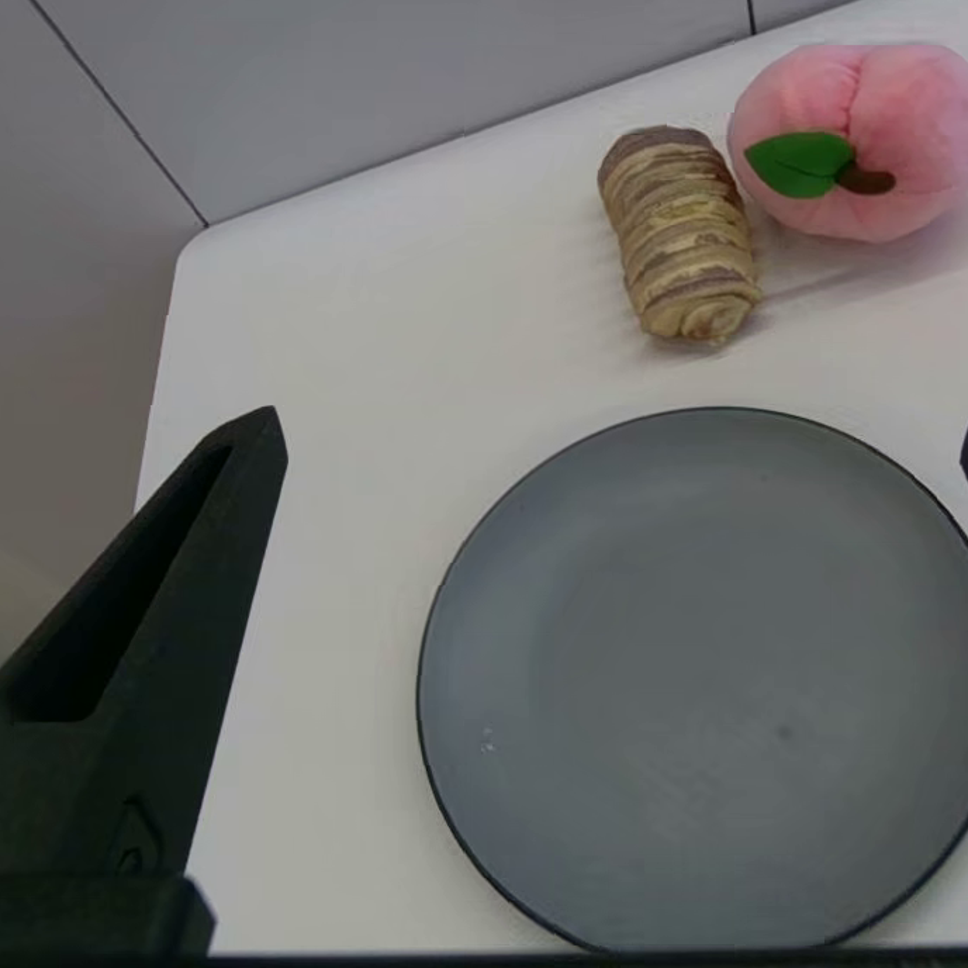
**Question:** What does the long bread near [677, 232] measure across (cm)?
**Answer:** The real-world width of the long bread near [677, 232] is close to 6.6 centimetres.

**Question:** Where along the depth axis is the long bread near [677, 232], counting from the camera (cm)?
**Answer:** From where the picture was taken, the long bread near [677, 232] is about 44.7 centimetres away.

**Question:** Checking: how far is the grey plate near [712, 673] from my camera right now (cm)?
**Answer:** The range from the camera to the grey plate near [712, 673] is 35.7 centimetres.

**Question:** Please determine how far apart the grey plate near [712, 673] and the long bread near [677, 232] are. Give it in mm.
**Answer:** The real-world distance between the grey plate near [712, 673] and the long bread near [677, 232] is approximately 217 millimetres.

